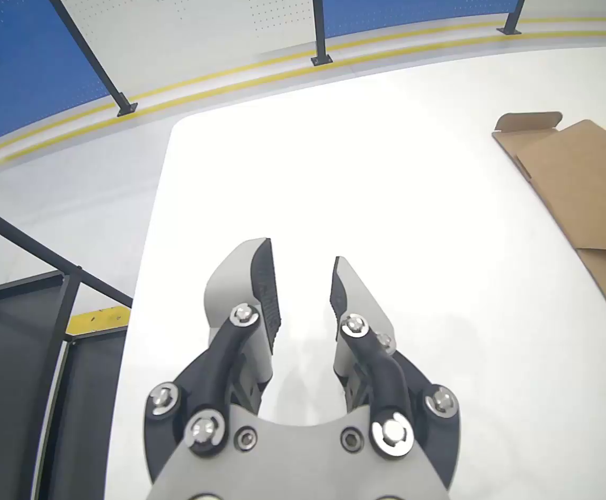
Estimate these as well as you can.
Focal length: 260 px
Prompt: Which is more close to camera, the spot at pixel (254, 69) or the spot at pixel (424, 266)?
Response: The spot at pixel (424, 266).

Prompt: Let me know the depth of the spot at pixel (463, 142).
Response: Approximately 1 ft.

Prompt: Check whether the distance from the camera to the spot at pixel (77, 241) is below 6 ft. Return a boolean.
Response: True

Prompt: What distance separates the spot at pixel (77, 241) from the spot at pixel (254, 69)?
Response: Approximately 5 ft.

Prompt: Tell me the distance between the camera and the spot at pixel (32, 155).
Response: Approximately 6 ft.

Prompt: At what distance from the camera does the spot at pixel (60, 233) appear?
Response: Approximately 4 ft.

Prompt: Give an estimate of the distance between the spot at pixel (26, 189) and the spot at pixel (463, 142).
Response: Approximately 7 ft.

